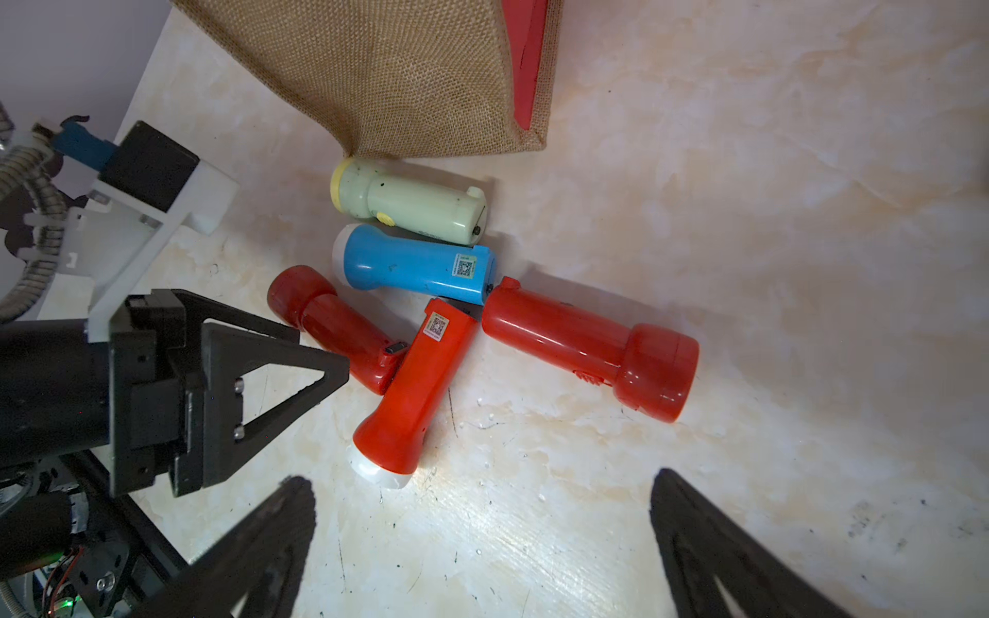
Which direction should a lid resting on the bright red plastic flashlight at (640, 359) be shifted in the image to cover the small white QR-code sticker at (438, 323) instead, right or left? left
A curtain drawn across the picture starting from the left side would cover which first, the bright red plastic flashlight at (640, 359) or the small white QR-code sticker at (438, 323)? the small white QR-code sticker
